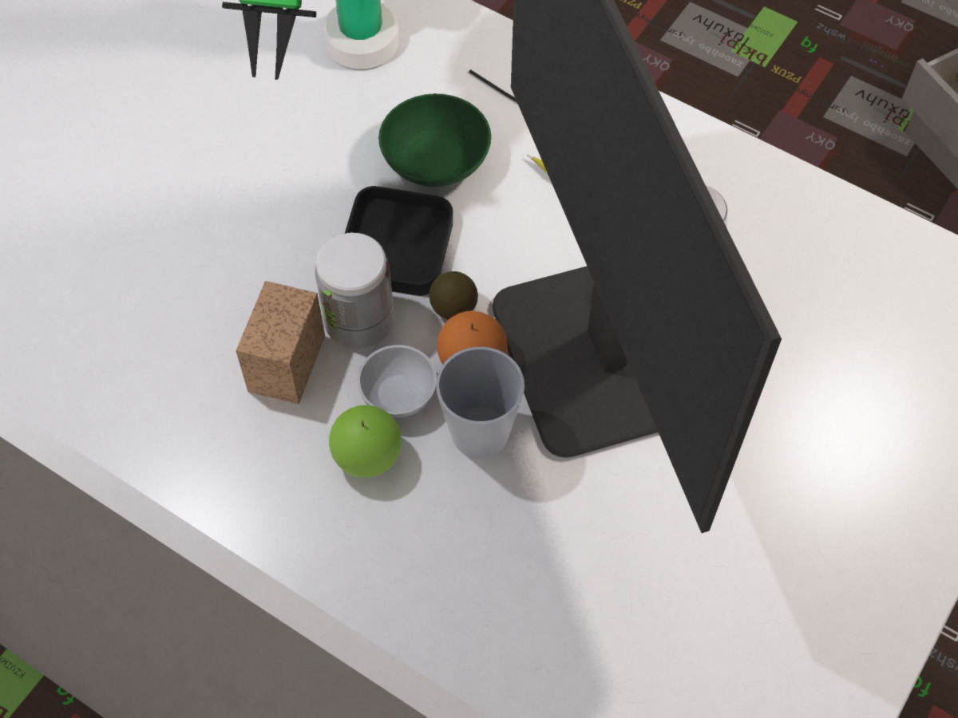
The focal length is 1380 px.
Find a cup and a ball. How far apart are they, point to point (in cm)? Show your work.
Cup: pixel (480, 398), depth ≈ 147.3 cm
Ball: pixel (453, 294), depth ≈ 150.2 cm
Offset in the image plane ≈ 11.6 cm
Depth offset = 150.2 - 147.3 = 2.9 cm
Distance = sqrt(offset in the image plane^2 + depth offset^2) = sqrt(11.6^2 + 2.9^2) = 12.0 cm
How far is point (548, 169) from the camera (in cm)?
146.7
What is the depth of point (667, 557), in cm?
140.5
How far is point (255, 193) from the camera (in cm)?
163.2
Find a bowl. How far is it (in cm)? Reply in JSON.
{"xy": [397, 380], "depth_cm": 150.2}
